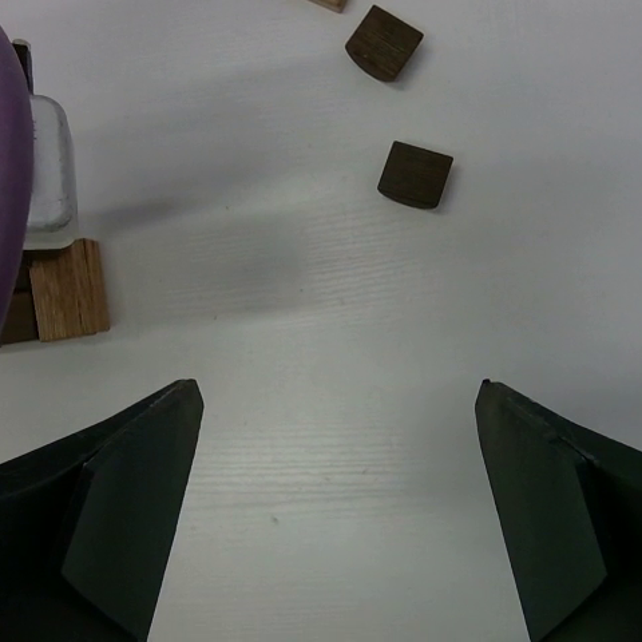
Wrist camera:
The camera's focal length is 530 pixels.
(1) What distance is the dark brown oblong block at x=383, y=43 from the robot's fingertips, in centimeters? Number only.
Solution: 23.1
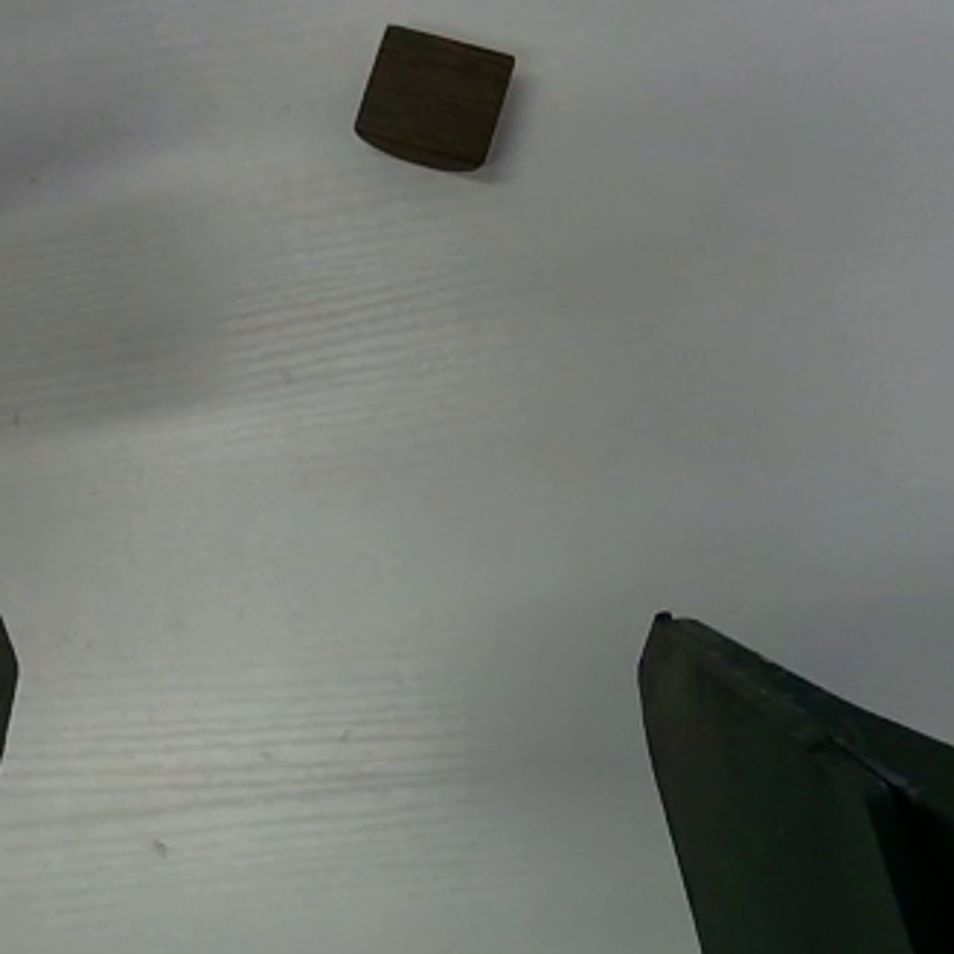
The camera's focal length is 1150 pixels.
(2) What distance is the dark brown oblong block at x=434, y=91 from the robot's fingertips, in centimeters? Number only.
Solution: 19.2
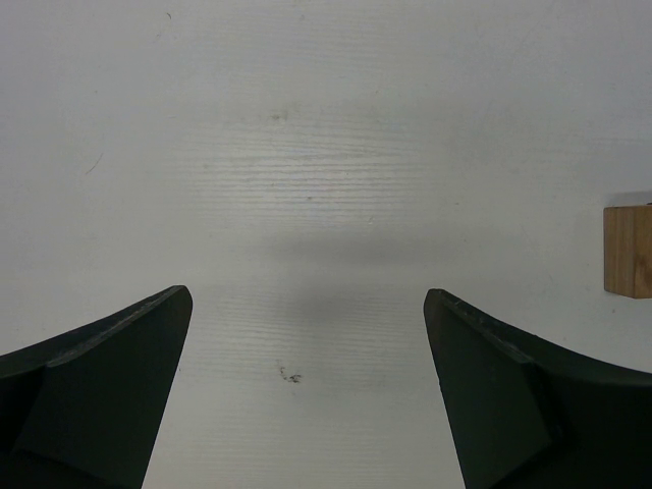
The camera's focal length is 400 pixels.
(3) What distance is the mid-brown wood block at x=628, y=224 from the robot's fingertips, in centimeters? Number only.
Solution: 22.9
